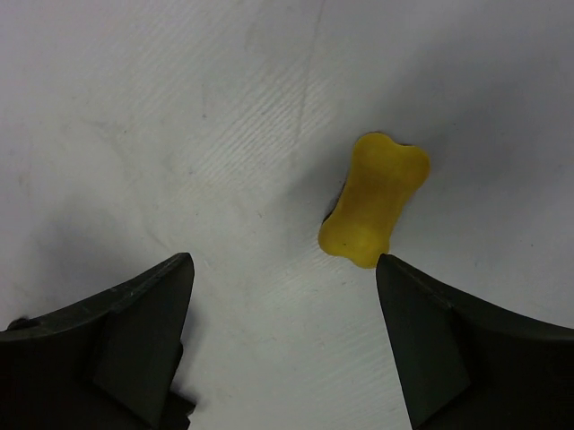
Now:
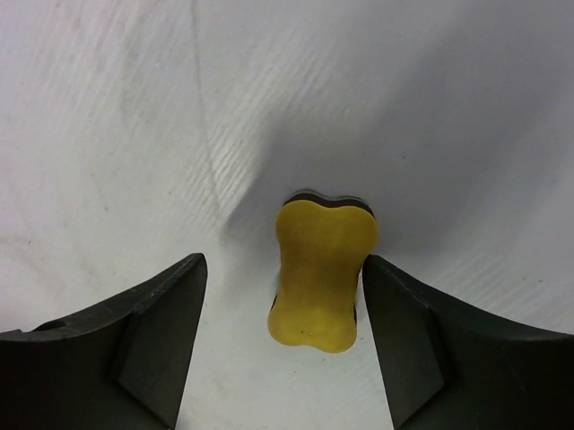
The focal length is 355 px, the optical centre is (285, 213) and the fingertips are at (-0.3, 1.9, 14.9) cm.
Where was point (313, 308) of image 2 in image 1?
[360, 226]
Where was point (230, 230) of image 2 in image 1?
[302, 155]
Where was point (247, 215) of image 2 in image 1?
[320, 145]
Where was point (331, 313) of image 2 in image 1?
[373, 233]
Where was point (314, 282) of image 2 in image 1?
[368, 203]
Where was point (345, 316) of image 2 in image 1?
[384, 238]
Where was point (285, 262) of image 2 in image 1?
[350, 181]
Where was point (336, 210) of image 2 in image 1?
[403, 147]
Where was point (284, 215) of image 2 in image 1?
[364, 142]
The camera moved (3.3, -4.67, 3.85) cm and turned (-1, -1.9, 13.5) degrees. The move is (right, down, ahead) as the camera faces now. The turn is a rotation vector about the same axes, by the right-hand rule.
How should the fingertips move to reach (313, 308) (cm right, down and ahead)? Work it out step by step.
Same point in image 1: (360, 226)
Lens distortion: small
Without the rotation = (360, 226) rotated by (1, 1.9, -13.5) degrees = (373, 201)
Disparity in y = 201 - 308 = -107 px
Pixels from centre = 201 - 213 = -12 px
Depth = (focal length × move down - pixels from centre × move ahead) / disparity = (355 × (-4.67) - (-12) × 3.85) / (-107) = (-1657.85 - (-46.2)) / (-107) = -1611.65 / (-107) = 15.1 cm
Right of the camera = (x - centre x) × depth / focal length = (313 - 285) × 15.1 / 355 = 1.2 cm
Down from the camera = (y - centre y) × depth / focal length = (308 - 213) × 15.1 / 355 = 4.0 cm
Offset = (right, down, depth) - fingertips = (1.2, 4.0, 15.1) - (-0.3, 1.9, 14.9) = (1.5, 2.1, 0.2) cm
Is that point where the fingertips would close? maybe
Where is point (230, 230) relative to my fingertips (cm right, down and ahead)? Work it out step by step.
Same point in image 1: (302, 155)
Lens distortion: small
Without the rotation = (302, 155) rotated by (1, 1.9, -13.5) degrees = (299, 145)
Disparity in y = 145 - 230 = -85 px
Pixels from centre = 145 - 213 = -68 px
Depth = (focal length × move down - pixels from centre × move ahead) / disparity = (355 × (-4.67) - (-68) × 3.85) / (-85) = (-1657.85 - (-261.8)) / (-85) = -1396.05 / (-85) = 16.4 cm
Right of the camera = (x - centre x) × depth / focal length = (230 - 285) × 16.4 / 355 = -2.5 cm
Down from the camera = (y - centre y) × depth / focal length = (230 - 213) × 16.4 / 355 = 0.8 cm
Offset = (right, down, depth) - fingertips = (-2.5, 0.8, 16.4) - (-0.3, 1.9, 14.9) = (-2.2, -1.1, 1.5) cm
Is that point where the fingertips would close? no
